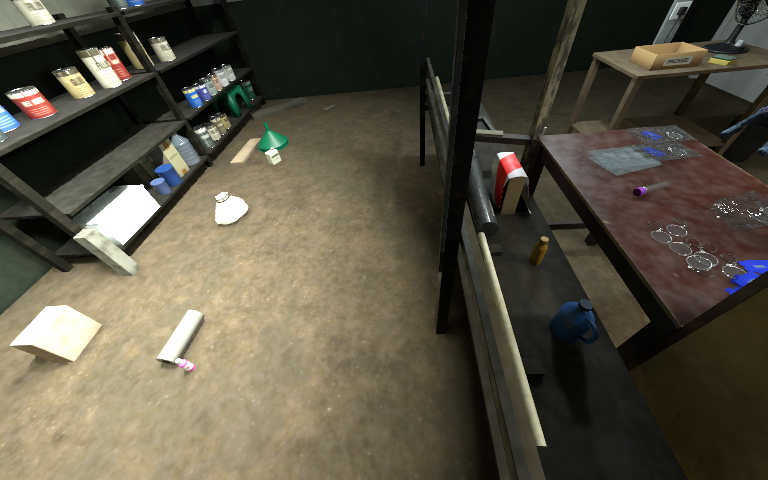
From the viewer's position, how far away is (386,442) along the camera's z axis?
1073 millimetres

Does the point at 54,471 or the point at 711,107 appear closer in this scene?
the point at 54,471

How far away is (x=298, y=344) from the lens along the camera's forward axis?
1.385 metres

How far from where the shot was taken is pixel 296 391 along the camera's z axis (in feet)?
4.045

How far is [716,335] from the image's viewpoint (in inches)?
20.66

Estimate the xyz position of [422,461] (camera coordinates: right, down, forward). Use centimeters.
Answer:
(14.4, 83.0, 102.2)

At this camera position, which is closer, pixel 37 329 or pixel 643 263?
pixel 643 263

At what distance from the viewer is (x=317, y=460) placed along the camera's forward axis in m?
1.055

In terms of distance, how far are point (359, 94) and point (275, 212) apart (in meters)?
2.506

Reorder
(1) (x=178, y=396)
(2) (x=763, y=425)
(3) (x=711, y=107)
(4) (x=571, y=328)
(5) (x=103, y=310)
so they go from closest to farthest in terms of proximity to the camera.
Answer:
(2) (x=763, y=425) < (4) (x=571, y=328) < (1) (x=178, y=396) < (5) (x=103, y=310) < (3) (x=711, y=107)

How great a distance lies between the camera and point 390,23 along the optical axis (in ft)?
10.873

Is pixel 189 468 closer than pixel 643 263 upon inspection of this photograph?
No

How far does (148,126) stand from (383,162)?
2103 mm

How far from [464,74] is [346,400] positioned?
4.119 ft

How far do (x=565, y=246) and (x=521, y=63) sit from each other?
10.219 ft

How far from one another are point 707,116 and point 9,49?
5.487m

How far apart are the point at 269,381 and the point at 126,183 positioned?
2501 millimetres

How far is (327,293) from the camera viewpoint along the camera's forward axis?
1.580 metres

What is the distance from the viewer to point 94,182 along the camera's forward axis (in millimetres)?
1796

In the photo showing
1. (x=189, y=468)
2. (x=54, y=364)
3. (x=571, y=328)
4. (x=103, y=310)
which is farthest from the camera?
(x=103, y=310)

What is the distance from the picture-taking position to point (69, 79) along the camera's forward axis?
1.737 m

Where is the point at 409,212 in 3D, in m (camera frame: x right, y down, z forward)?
(0.187, -0.201, 1.996)

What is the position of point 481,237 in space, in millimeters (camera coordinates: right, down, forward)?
(358, -9, 1001)
